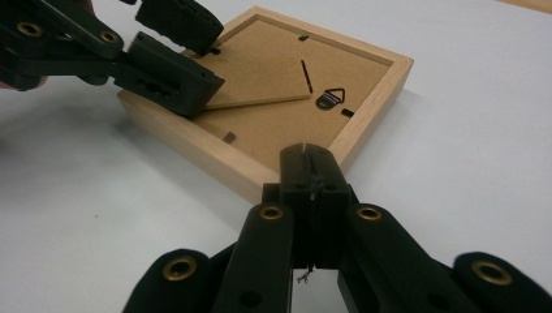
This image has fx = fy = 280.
pixel (48, 141) z distance from camera: 17.1 centimetres
pixel (393, 90) to pixel (345, 129) dist: 4.3 centimetres
pixel (393, 90) range from camera: 15.0 centimetres
